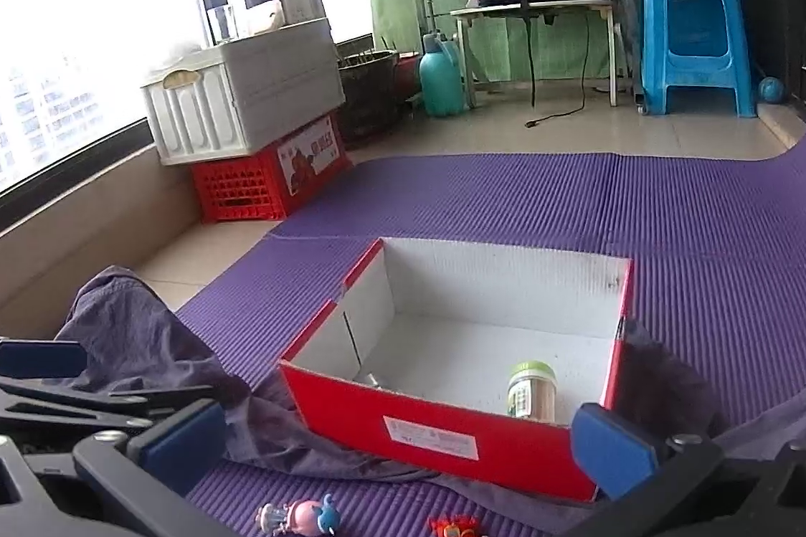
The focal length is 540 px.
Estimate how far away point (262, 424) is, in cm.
49.2
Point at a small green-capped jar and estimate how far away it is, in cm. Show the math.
Location: (532, 389)
Opposite edges: (507, 391), (557, 392)
Span in pixels = sqrt((557 - 507)**2 + (392 - 391)**2) = 50 px
Actual span ~ 4.4 cm
Distance from the camera = focal length * actual span / span in pixels = 540 * 4.4 / 50 = 47.5 cm
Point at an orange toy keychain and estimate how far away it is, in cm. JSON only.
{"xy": [460, 536], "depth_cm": 38.2}
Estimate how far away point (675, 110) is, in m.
1.351
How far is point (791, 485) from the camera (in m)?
0.069
